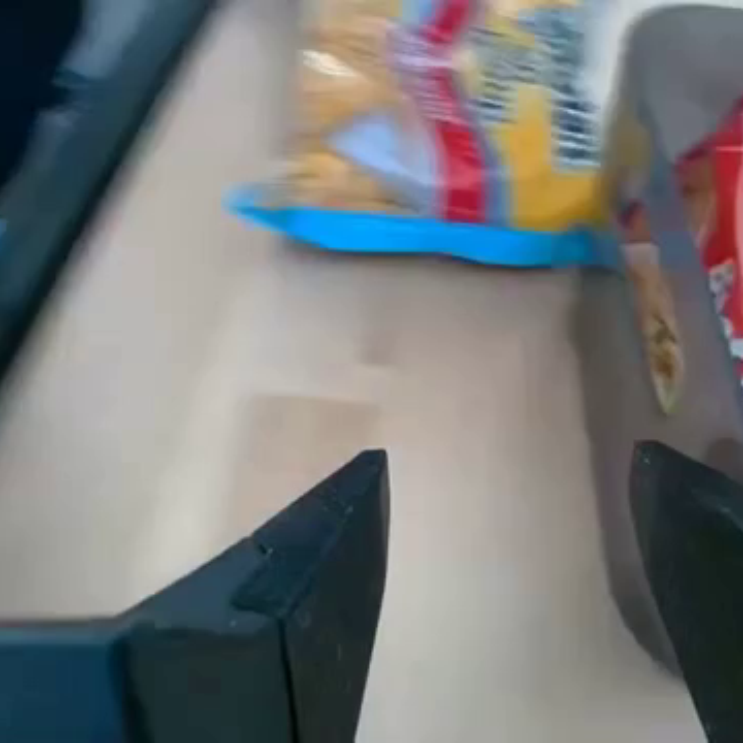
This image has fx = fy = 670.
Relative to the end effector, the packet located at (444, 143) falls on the left.
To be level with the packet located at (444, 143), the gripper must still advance 11.3 cm.
